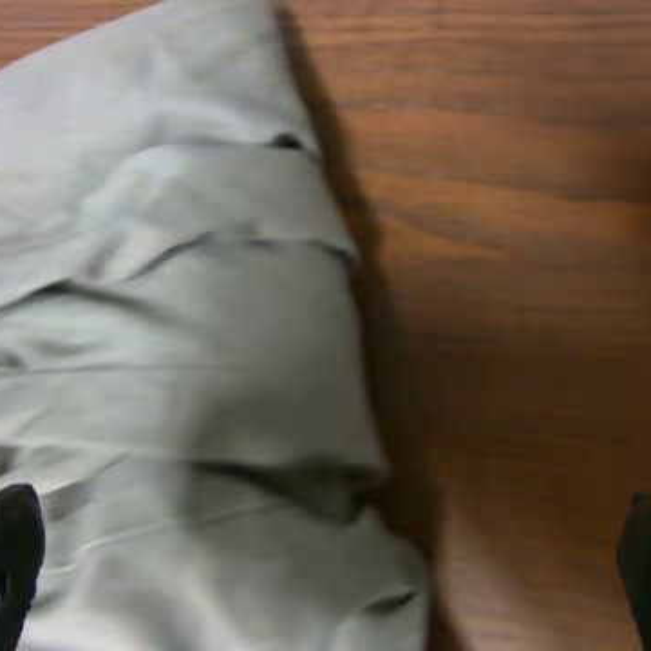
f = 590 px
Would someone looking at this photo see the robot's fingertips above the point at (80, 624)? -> yes
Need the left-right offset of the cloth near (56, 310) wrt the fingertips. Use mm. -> left by 92
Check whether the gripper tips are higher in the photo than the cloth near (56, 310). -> no
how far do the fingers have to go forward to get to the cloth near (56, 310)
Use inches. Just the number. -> 4.2
